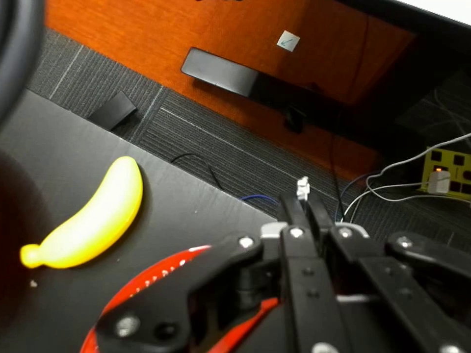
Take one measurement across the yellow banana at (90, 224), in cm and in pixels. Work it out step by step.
True span ≈ 8.4 cm
Edges: (46, 266), (141, 176)
Span in the image = √((141 − 46)² + (266 − 176)²) = 131 px
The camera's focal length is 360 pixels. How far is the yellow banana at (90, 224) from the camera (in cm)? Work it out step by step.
Depth = focal length × true span / span in the image = 360 × 8.4 / 131 = 23.1 cm
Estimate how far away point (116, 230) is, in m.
0.234
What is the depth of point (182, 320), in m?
0.088
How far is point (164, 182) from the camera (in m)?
0.256
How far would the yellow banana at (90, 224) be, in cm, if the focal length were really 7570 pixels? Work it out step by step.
Depth = focal length × true span / span in the image = 7570 × 8.4 / 131 = 485.4 cm
